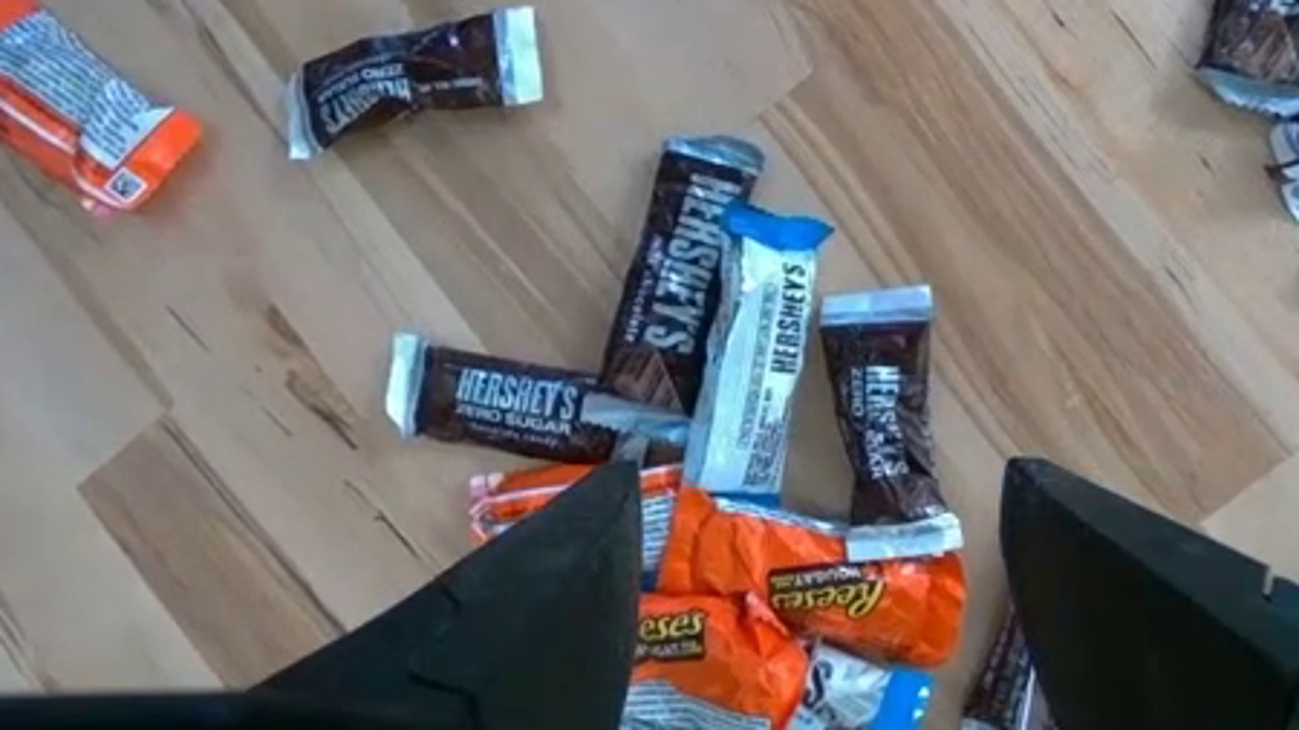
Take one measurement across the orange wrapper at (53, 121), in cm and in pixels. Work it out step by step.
True size ≈ 3.6 cm
Endpoints: (27, 156), (100, 60)
Size in the image = √((100 − 27)² + (156 − 60)²) = 121 px
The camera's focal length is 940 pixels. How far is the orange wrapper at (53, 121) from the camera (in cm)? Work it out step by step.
Distance = focal length × true size / size in the image = 940 × 3.6 / 121 = 28.0 cm
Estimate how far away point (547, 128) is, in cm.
27.9
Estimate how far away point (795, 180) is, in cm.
27.3
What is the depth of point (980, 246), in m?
0.270
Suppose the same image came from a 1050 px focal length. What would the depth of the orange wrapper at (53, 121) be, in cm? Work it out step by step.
Distance = focal length × true size / size in the image = 1050 × 3.6 / 121 = 31.2 cm
